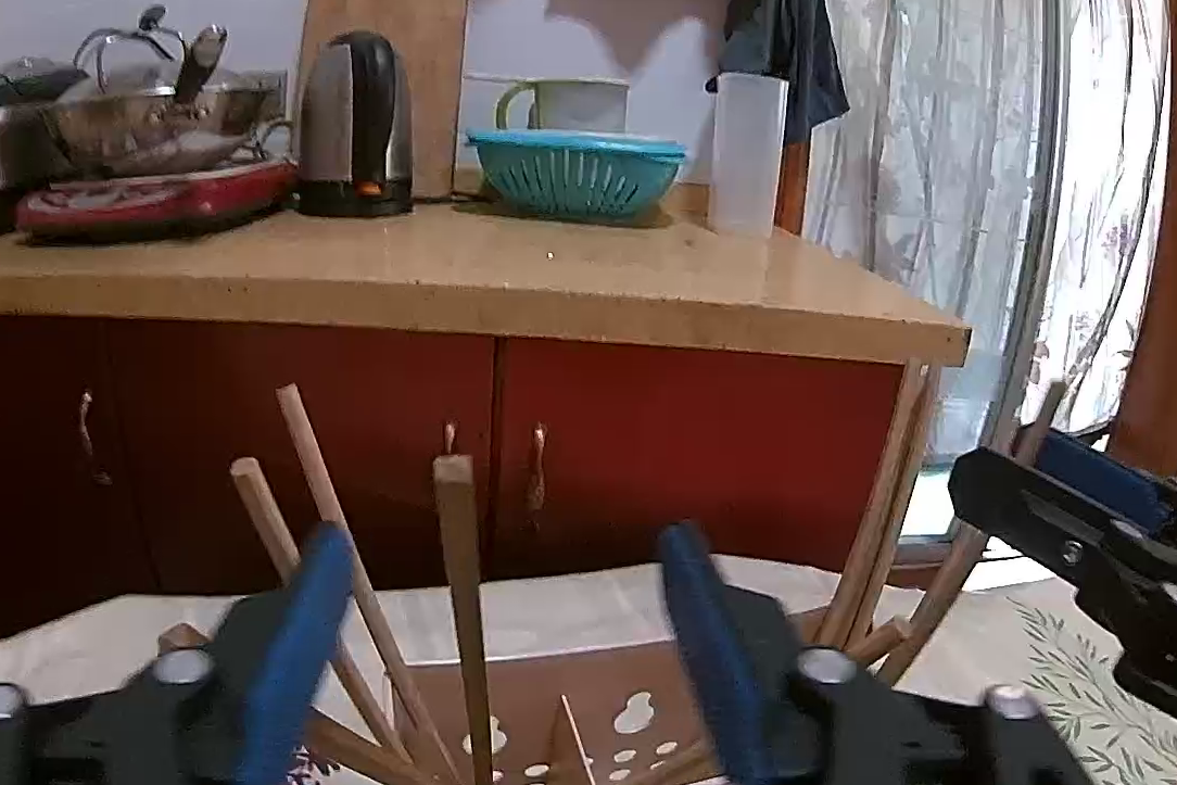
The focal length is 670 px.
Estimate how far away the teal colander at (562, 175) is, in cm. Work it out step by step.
Physical span ≈ 24.0 cm
Edges: (481, 170), (674, 183)
Span in the image = √((674 − 481)² + (183 − 170)²) = 193 px
Distance = focal length × physical span / span in the image = 670 × 24.0 / 193 = 83.3 cm
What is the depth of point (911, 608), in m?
0.427
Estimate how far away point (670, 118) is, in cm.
98.1
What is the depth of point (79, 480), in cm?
58.9
